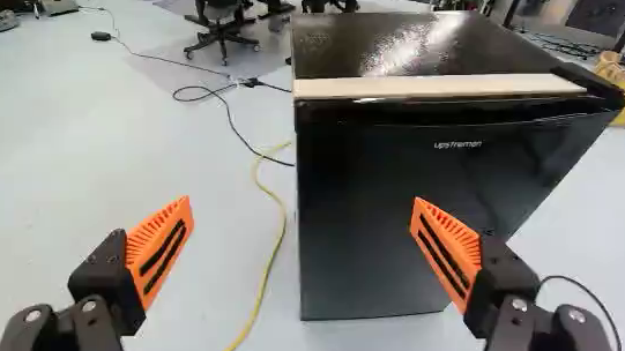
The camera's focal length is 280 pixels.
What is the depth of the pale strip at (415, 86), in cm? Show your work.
Real size ~ 41.7 cm
Opposite edges: (292, 90), (573, 83)
Apparent size = sqrt((573 - 292)**2 + (90 - 83)**2) = 281 px
Depth = focal length * real size / apparent size = 280 * 41.7 / 281 = 41.6 cm
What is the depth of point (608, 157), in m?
1.453
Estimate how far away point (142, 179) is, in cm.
130.0
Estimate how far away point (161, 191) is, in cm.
124.6
